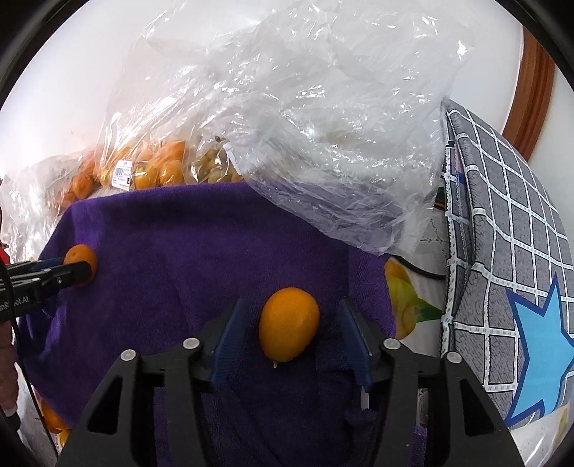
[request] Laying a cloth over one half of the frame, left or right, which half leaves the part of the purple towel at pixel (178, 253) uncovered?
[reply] right
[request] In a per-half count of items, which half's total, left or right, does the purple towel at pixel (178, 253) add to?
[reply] left
